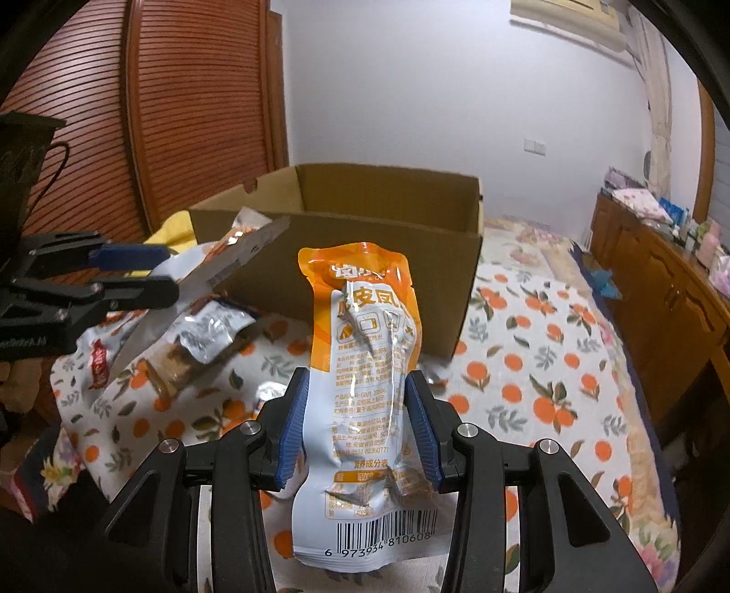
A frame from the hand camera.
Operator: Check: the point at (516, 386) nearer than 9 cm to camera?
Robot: No.
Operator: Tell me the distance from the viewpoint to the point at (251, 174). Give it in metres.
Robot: 1.097
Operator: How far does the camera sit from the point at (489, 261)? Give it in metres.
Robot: 0.969
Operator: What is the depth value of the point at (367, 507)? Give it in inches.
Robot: 3.0
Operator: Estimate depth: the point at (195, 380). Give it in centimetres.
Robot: 22.6
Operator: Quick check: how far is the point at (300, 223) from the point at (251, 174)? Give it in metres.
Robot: 1.103
